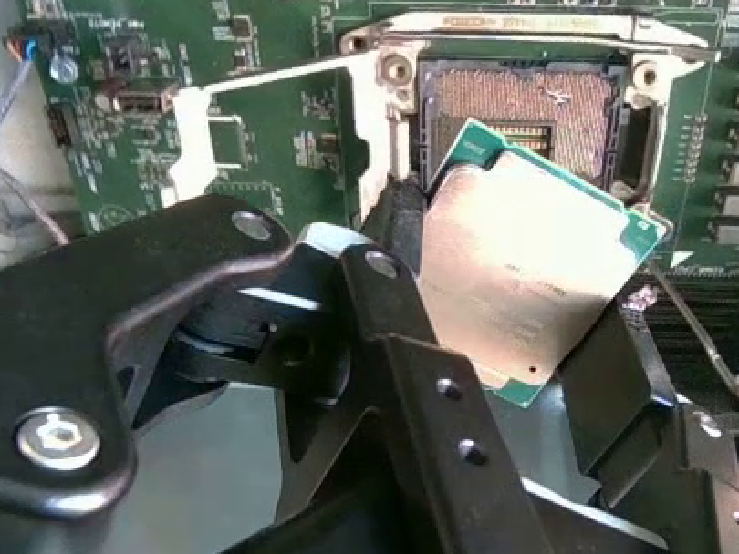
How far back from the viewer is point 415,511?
2.77 inches

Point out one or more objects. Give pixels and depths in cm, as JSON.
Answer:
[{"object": "cpu", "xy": [533, 277], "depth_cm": 14.4}]

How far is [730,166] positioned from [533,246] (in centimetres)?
10.3

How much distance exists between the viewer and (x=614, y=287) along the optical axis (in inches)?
5.62

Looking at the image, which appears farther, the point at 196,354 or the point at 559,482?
the point at 559,482

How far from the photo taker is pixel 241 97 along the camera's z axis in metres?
0.224

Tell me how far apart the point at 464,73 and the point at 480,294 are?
86mm

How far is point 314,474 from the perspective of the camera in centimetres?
9.6

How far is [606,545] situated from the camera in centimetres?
8.0

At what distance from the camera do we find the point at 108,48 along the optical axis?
22.0 centimetres

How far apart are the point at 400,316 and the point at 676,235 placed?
15.9cm

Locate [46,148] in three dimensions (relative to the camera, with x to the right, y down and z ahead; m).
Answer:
(-0.107, -0.043, 0.257)

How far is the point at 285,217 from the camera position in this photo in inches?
9.55

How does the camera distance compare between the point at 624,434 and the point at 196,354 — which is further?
the point at 624,434

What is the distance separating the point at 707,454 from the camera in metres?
0.105

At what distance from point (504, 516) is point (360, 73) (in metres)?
0.155

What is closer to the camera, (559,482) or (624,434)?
(624,434)

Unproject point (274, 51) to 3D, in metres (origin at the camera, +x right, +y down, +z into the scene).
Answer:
(-0.027, -0.064, 0.215)
